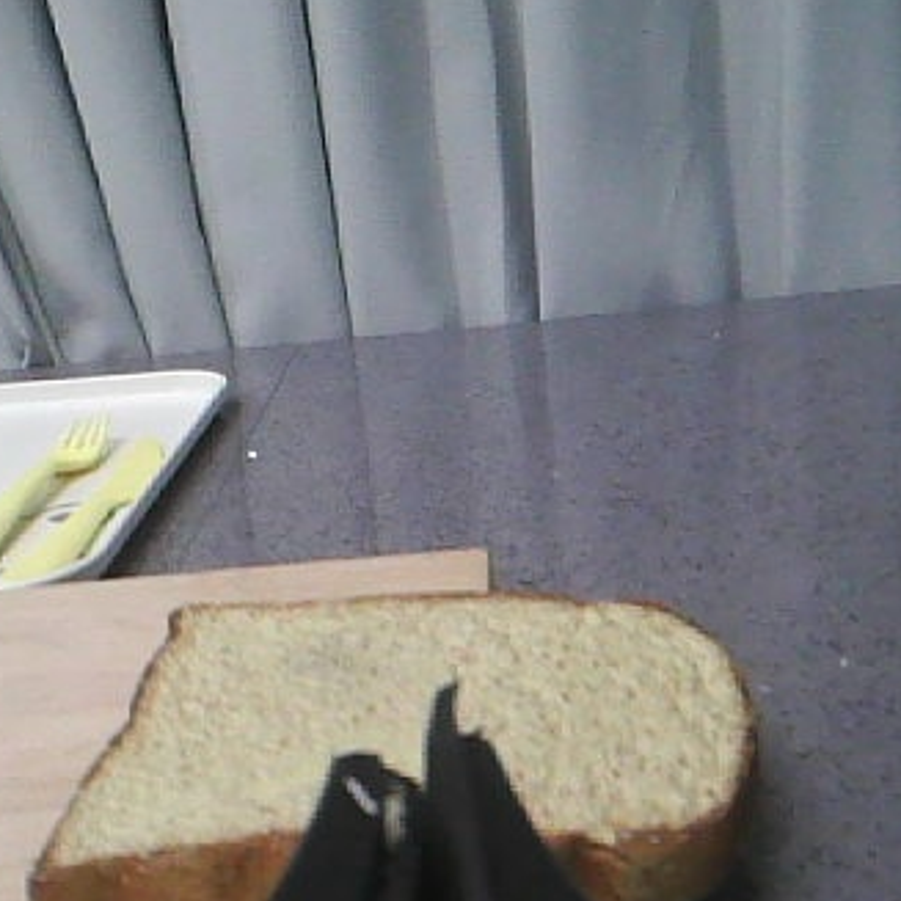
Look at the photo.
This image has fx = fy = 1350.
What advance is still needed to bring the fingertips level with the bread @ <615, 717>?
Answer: approx. 0.155 m
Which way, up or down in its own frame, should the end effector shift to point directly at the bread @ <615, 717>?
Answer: down
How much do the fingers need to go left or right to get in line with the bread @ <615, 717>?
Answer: 0.044 m to the right
